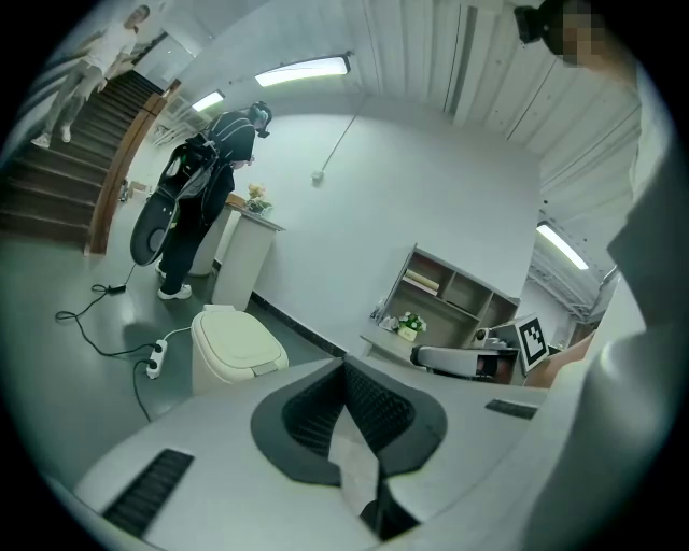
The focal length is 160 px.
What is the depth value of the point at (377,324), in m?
1.13
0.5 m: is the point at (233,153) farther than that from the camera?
Yes.
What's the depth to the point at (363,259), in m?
1.30
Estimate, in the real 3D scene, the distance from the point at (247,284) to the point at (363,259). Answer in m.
0.95
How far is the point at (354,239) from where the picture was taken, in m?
1.33
